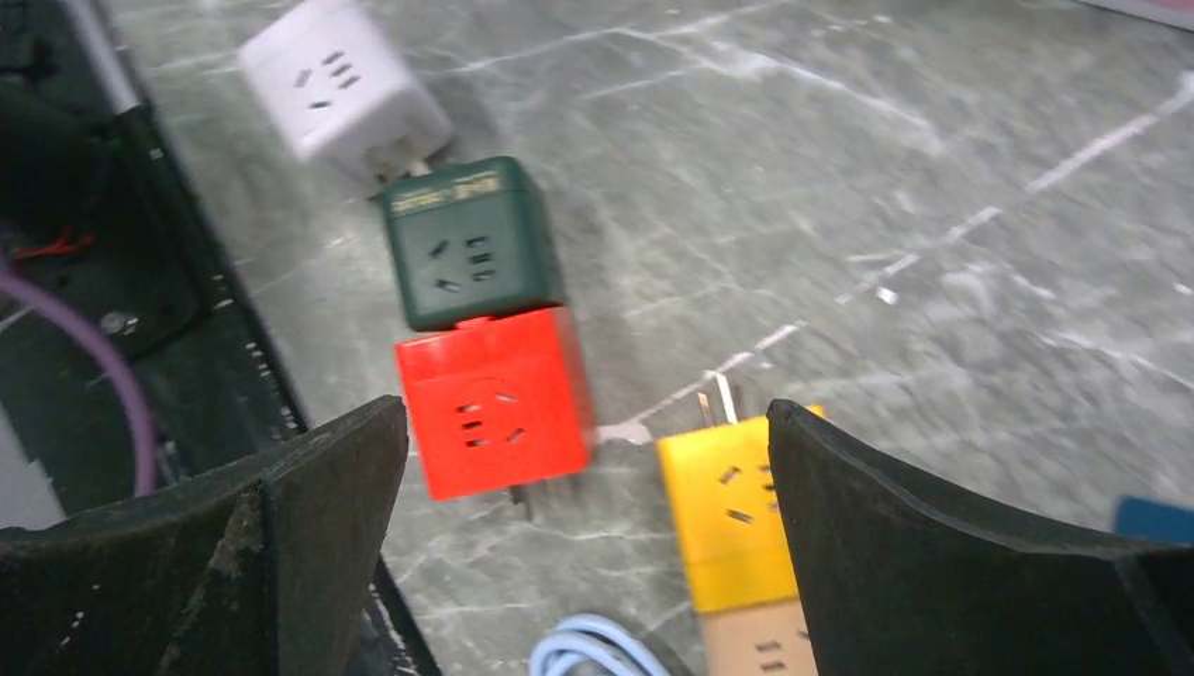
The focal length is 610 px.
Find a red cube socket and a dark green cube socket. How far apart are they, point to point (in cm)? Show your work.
Red cube socket: pixel (499, 407), depth ≈ 21.5 cm
Dark green cube socket: pixel (466, 211), depth ≈ 22.5 cm
Difference in the image plane ≈ 7.2 cm
Depth difference = 22.5 - 21.5 = 1.0 cm
Distance = √(difference in the image plane² + depth difference²) = √(7.2² + 1.0²) = 7.3 cm
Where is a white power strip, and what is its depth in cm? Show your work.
Location: (354, 111)
Edges: (285, 137), (399, 54)
Size in the image = √((399 - 285)² + (137 - 54)²) = 141 px
True size ≈ 5.5 cm
Depth = focal length · true size / size in the image = 610 · 5.5 / 141 = 23.8 cm
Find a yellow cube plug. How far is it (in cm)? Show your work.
Location: (714, 461)
Edges: (711, 427), (744, 606)
Size in the image = √((744 - 711)² + (606 - 427)²) = 182 px
True size ≈ 5.9 cm
Depth = focal length · true size / size in the image = 610 · 5.9 / 182 = 19.8 cm
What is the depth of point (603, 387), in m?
0.275
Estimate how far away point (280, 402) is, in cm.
28.8
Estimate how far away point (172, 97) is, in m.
0.309
